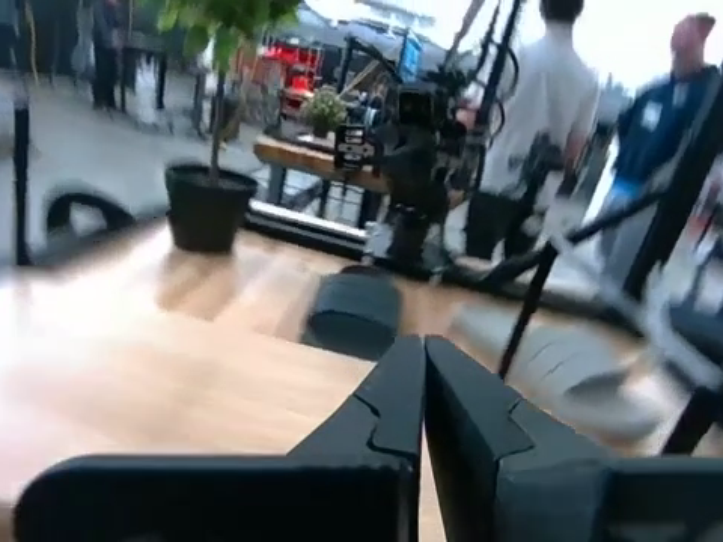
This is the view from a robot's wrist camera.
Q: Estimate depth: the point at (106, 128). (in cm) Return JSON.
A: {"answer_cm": 459}
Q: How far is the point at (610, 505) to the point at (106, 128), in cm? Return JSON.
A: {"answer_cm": 529}
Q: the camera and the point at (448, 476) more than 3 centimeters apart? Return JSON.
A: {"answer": true}
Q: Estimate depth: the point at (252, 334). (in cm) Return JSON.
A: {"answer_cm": 41}
